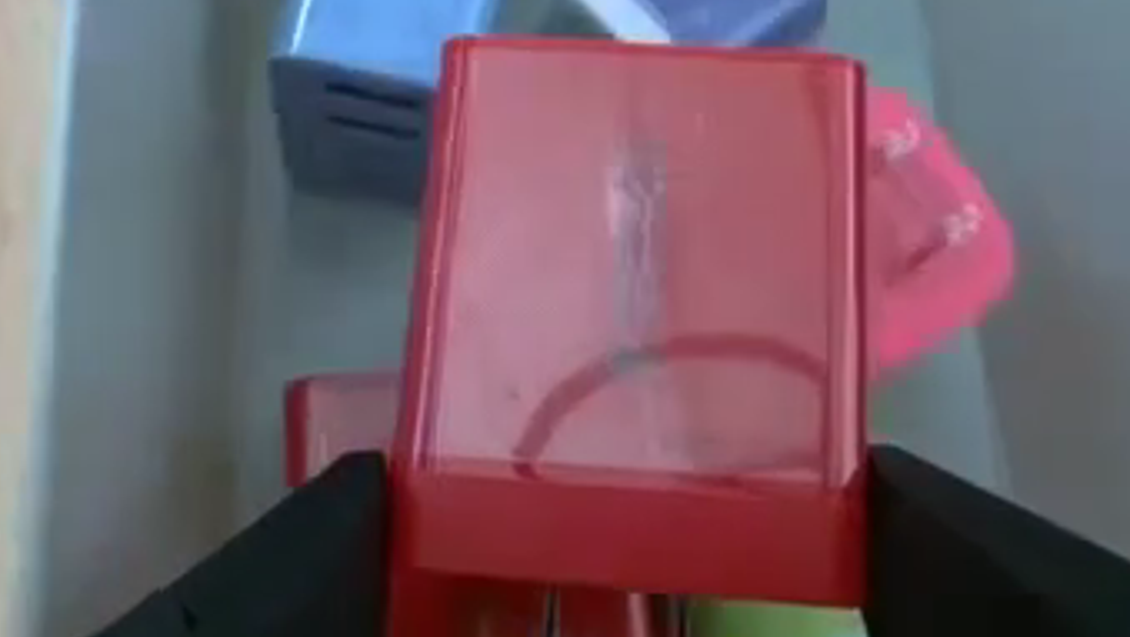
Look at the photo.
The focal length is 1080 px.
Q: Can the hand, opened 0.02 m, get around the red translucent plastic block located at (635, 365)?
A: No
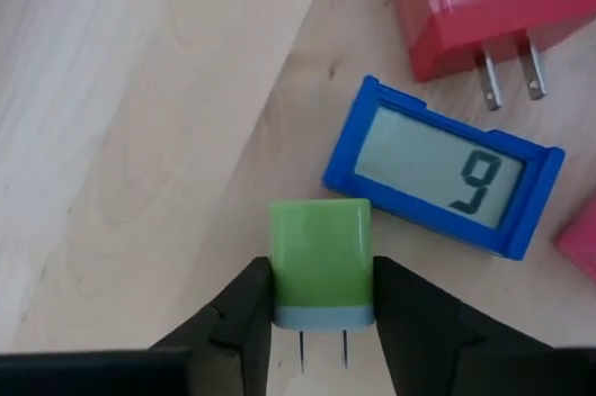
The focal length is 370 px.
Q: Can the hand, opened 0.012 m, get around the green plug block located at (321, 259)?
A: No
